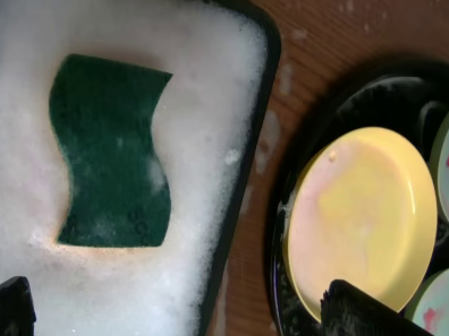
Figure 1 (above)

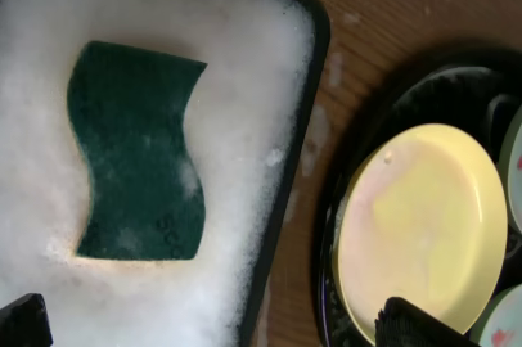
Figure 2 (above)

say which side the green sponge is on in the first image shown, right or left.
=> left
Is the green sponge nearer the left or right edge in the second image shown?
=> left
